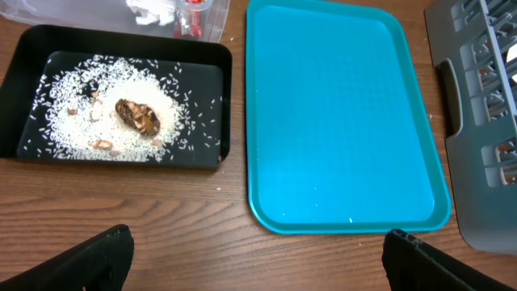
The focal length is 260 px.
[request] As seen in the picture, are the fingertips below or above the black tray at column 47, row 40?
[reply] Below.
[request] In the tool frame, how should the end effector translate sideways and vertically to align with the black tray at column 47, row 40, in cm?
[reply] 28.8cm left, 4.6cm up.
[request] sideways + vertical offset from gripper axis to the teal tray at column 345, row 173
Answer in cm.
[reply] 12.8cm right, 13.5cm down.
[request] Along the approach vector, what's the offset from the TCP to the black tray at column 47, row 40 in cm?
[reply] 30.8cm.
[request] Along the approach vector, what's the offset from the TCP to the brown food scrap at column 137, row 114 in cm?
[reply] 24.7cm.
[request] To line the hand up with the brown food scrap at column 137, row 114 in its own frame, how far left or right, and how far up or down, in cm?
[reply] 15.5cm left, 3.9cm down.
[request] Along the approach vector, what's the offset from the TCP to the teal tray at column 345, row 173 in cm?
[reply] 26.0cm.
